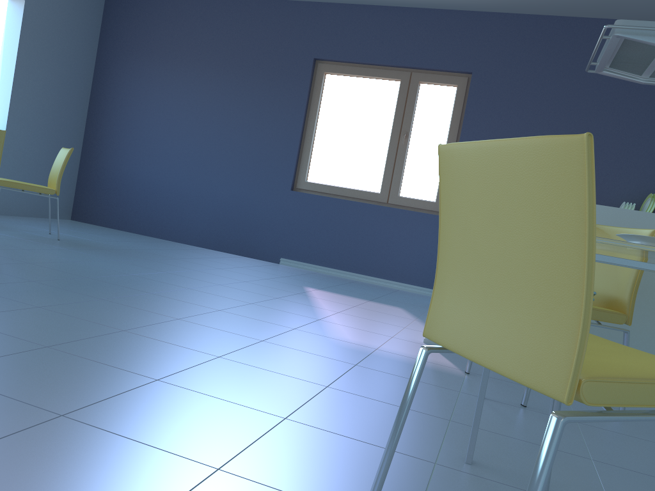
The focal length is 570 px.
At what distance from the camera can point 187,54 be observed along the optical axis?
5.75 metres

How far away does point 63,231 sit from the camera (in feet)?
16.2

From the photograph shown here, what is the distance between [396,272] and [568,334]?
4.31m

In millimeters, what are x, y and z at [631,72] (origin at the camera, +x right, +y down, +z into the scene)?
(1631, -930, 3048)

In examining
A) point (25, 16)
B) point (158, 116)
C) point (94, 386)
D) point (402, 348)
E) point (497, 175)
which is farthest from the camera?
point (158, 116)

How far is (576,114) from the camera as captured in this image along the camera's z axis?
4646 mm

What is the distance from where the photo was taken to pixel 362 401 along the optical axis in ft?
5.59

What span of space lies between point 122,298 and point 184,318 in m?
0.37

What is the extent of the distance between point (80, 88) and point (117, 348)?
5.00 metres

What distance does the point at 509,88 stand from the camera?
4.81 meters

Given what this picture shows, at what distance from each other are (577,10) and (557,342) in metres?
4.55

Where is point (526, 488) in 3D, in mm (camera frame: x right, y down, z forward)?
(451, 553, 1289)

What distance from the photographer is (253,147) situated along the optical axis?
5.52m

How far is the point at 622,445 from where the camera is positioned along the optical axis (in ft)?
5.69

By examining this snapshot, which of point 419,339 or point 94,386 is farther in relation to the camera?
point 419,339

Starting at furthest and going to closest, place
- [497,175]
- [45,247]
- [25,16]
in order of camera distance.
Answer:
[25,16]
[45,247]
[497,175]

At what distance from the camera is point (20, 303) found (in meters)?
2.14

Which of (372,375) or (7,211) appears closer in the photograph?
(372,375)

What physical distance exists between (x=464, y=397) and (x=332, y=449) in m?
0.78

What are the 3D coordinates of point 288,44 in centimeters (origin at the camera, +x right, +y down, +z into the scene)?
(-38, -192, 542)

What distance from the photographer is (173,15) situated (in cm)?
580

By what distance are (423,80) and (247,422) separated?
4.28 meters

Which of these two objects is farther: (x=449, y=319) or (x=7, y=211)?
(x=7, y=211)
